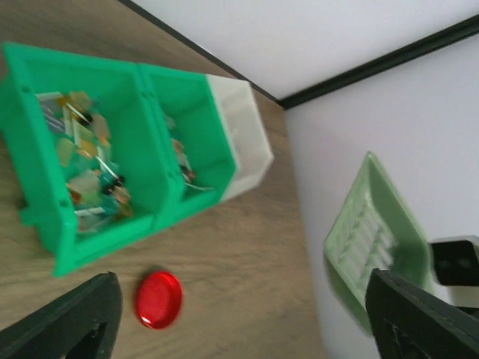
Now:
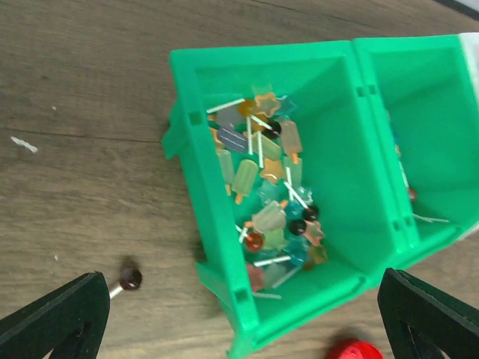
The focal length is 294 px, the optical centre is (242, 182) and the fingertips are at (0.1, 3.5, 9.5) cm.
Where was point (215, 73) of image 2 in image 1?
[38, 68]
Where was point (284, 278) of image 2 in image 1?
[98, 223]
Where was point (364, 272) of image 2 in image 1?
[155, 212]
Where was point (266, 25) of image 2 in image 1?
[78, 45]
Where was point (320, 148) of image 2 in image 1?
[123, 133]
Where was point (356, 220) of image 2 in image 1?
[148, 177]
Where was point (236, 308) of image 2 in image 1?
[59, 211]
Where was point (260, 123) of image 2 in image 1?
[74, 111]
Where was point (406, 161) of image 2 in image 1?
[188, 152]
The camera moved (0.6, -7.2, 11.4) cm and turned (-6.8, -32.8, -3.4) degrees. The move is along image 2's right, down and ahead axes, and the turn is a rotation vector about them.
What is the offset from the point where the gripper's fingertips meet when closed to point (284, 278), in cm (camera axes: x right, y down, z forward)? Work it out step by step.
Same point in image 1: (98, 223)
Lens distortion: small
Without the rotation = (98, 223) rotated by (6.8, 32.8, 3.4) degrees = (276, 182)
Parallax in y = 182 - 278 = -96 px
Pixels from centre = 182 - 182 = 0 px
Depth = (focal length * move down - pixels from centre * move ahead) / parallax = (294 * (-7.2) - 0 * 11.4) / (-96) = (-2116.8 - 0) / (-96) = -2116.8 / (-96) = 22.1 cm
Right of the camera = (x - centre x) * depth / focal length = (284 - 242) * 22.1 / 294 = 3.2 cm
Down from the camera = (y - centre y) * depth / focal length = (278 - 182) * 22.1 / 294 = 7.2 cm
From the fingertips = (right, down, depth) - fingertips = (3.2, 7.2, 22.1) - (0.1, 3.5, 9.5) = (3.1, 3.7, 12.6) cm
Between the fingers? no
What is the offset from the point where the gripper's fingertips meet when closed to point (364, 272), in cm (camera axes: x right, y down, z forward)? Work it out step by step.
Same point in image 1: (155, 212)
Lens distortion: small
Without the rotation = (155, 212) rotated by (6.8, 32.8, 3.4) degrees = (328, 176)
Parallax in y = 176 - 272 = -96 px
Pixels from centre = 176 - 182 = -6 px
Depth = (focal length * move down - pixels from centre * move ahead) / parallax = (294 * (-7.2) - (-6) * 11.4) / (-96) = (-2116.8 - (-68.4)) / (-96) = -2048.4 / (-96) = 21.3 cm
Right of the camera = (x - centre x) * depth / focal length = (364 - 242) * 21.3 / 294 = 8.8 cm
Down from the camera = (y - centre y) * depth / focal length = (272 - 182) * 21.3 / 294 = 6.5 cm
From the fingertips = (right, down, depth) - fingertips = (8.8, 6.5, 21.3) - (0.1, 3.5, 9.5) = (8.7, 3.0, 11.8) cm
Between the fingers? no
